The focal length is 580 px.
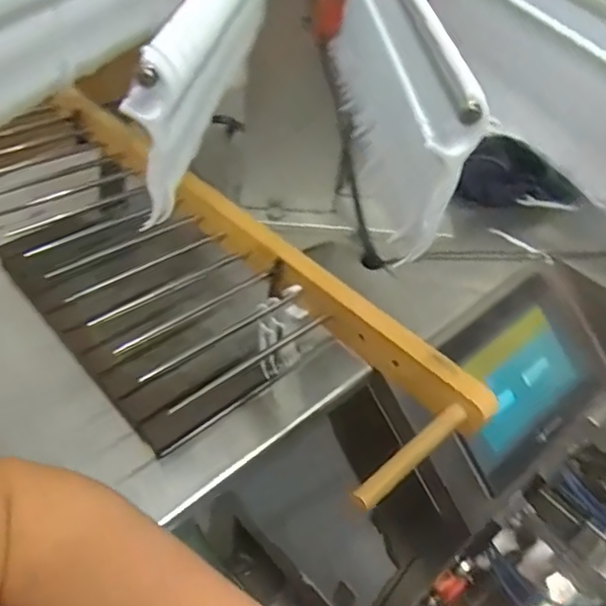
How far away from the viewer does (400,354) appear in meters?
0.371

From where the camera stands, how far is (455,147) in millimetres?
209

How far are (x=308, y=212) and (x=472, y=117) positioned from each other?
47.2 centimetres

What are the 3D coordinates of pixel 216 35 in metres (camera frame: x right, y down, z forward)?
(-0.038, -0.117, 0.251)

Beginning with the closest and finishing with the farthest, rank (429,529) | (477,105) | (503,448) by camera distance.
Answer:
1. (477,105)
2. (503,448)
3. (429,529)

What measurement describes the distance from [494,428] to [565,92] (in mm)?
304

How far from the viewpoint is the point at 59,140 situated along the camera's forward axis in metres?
0.511

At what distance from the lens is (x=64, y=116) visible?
1.743 ft

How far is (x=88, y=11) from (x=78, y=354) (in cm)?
29.0

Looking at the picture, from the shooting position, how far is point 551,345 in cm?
62.8

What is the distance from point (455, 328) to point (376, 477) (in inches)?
11.57

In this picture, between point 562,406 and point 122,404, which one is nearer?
point 122,404

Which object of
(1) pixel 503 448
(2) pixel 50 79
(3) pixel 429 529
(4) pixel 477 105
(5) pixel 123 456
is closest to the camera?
(4) pixel 477 105

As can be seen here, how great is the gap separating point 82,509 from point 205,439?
178 millimetres

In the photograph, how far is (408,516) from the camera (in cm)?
65.9

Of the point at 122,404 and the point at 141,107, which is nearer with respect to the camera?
the point at 141,107

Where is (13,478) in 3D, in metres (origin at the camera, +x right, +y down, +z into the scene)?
(-0.153, 0.093, 0.288)

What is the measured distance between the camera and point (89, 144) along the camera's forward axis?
0.520 metres

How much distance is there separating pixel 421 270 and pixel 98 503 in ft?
1.373

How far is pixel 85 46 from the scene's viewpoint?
0.312 metres

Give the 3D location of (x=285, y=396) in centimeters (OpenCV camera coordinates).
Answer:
(-1.6, 8.0, 49.1)

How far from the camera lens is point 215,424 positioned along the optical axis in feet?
1.519

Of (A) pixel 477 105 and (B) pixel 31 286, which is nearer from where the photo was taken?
(A) pixel 477 105
